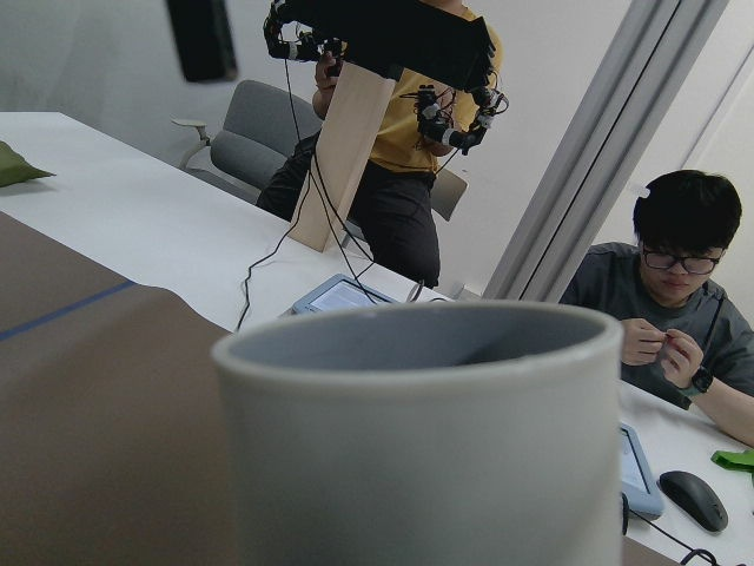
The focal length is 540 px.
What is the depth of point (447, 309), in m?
0.18
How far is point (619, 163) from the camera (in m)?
0.44
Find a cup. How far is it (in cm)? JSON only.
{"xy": [428, 433], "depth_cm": 9.8}
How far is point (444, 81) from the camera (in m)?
1.06
